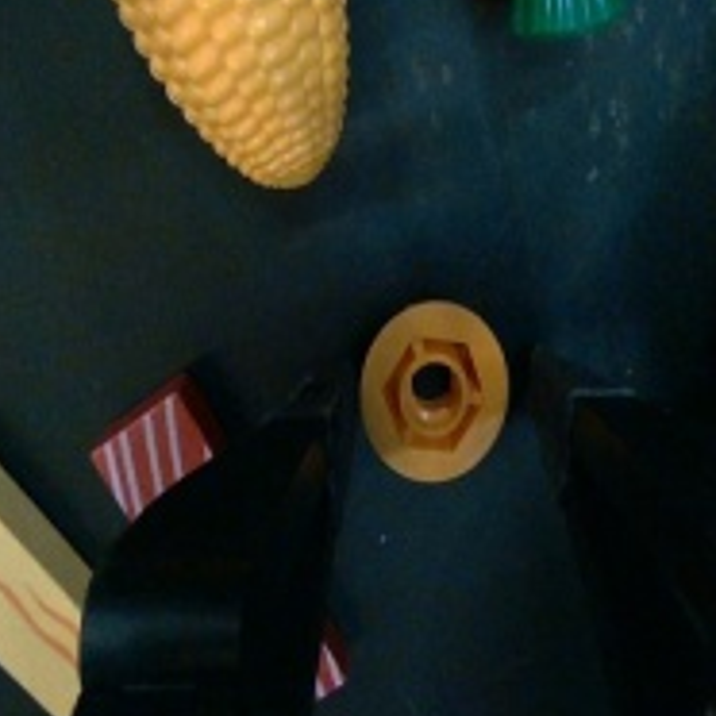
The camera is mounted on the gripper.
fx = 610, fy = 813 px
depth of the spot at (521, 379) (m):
0.151
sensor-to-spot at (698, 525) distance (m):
0.074
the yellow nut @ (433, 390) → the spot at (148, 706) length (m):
0.089
